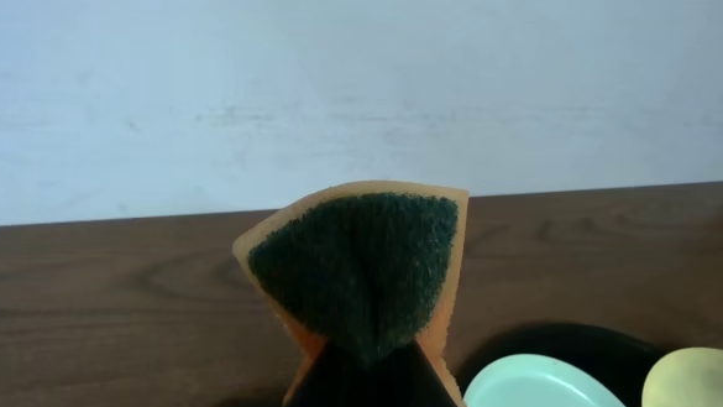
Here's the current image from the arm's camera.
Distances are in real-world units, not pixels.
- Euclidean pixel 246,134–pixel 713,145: 792 mm
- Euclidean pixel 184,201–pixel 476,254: 385 mm
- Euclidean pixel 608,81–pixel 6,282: 755 mm
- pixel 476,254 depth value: 541 mm
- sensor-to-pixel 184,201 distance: 504 mm
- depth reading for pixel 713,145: 692 mm
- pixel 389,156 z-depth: 532 mm
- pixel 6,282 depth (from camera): 420 mm
